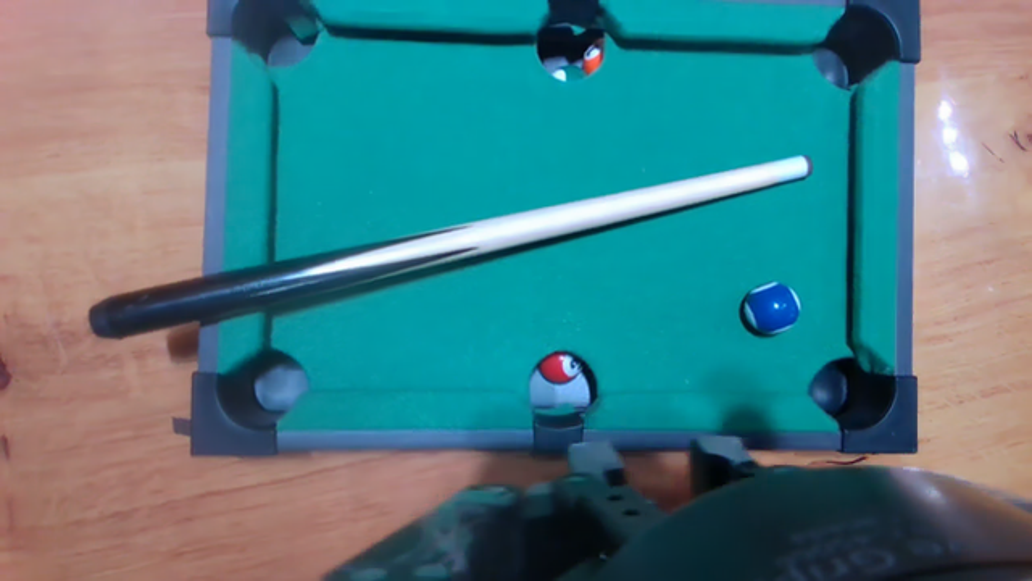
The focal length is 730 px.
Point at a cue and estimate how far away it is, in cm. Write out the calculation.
Location: (210, 299)
Opposite edges: (91, 323), (804, 178)
Size in pixels = √((804 - 91)² + (323 - 178)²) = 728 px
Physical size ≈ 34.3 cm
Depth = focal length × physical size / size in pixels = 730 × 34.3 / 728 = 34.4 cm
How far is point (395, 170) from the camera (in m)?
0.367
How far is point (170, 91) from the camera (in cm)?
41.4
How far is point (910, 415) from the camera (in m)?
0.363
